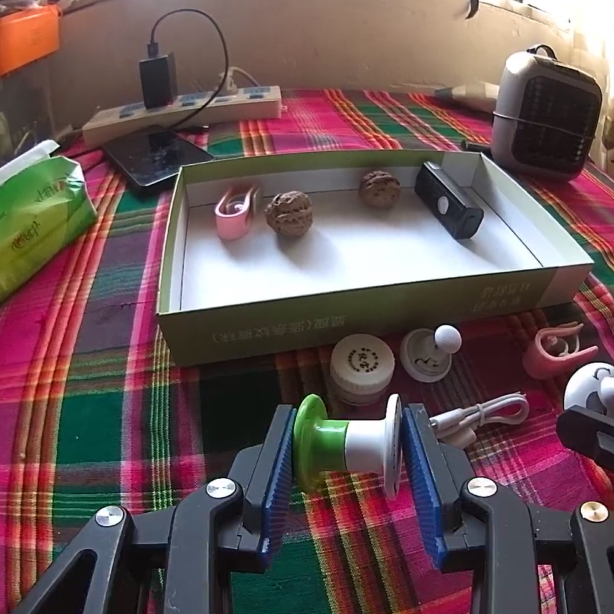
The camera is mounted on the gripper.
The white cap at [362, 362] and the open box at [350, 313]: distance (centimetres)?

Close to 2.4 centimetres.

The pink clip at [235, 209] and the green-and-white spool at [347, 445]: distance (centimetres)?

Close to 18.2 centimetres.

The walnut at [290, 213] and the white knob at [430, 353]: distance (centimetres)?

Close to 11.8 centimetres.

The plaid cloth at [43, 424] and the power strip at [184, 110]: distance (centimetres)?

Close to 37.3 centimetres.

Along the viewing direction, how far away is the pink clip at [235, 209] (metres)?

It's roughly 0.232 metres from the lens.

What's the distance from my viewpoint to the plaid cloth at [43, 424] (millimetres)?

Roughly 134 millimetres.

